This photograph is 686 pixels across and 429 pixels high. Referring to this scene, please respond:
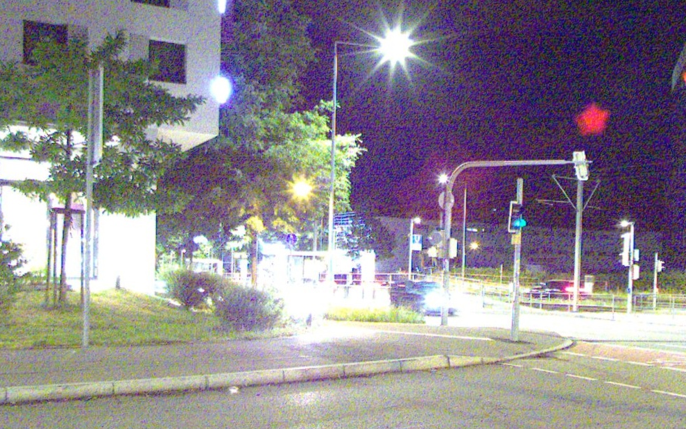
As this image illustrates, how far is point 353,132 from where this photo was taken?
33.4 m

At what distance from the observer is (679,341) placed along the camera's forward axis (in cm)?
1562

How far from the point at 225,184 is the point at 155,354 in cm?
2276

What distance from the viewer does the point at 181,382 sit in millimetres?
7572

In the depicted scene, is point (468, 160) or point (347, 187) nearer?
point (468, 160)

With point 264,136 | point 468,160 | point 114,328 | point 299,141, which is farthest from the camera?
point 264,136

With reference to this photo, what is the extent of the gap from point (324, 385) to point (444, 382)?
64.3 inches

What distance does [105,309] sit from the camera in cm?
1358

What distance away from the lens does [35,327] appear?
34.3 feet

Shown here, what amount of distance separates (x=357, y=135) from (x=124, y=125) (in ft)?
67.7

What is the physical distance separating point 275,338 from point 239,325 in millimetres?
1137

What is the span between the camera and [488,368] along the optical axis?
9.98 m

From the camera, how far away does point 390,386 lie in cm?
808

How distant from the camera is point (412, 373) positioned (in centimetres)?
931

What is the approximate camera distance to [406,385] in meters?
8.21

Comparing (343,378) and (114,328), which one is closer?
(343,378)

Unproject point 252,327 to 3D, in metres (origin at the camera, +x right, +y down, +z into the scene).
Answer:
(-1.56, 1.86, 11.53)

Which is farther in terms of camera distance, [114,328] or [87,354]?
[114,328]

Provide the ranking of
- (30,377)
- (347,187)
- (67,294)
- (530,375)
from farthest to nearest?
(347,187), (67,294), (530,375), (30,377)

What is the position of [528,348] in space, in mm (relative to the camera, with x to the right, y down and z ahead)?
(3488, 2451, 13030)

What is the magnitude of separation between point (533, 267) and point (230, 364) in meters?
68.0

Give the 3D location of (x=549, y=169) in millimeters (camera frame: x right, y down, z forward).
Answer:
(11291, -2327, 38809)

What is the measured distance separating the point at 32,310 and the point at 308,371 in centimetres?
662
